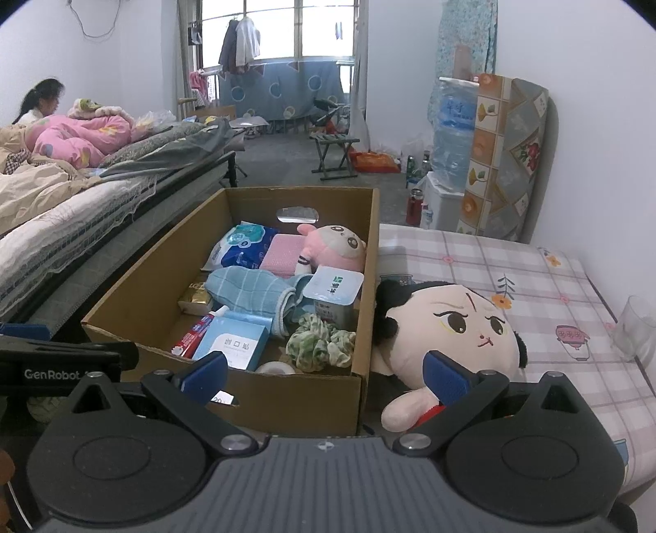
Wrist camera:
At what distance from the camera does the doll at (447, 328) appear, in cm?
23.8 cm
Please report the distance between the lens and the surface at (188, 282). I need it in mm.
435 mm
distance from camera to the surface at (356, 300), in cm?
36.1 cm
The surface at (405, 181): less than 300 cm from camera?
yes
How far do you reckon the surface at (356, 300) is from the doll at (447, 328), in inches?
5.5 in
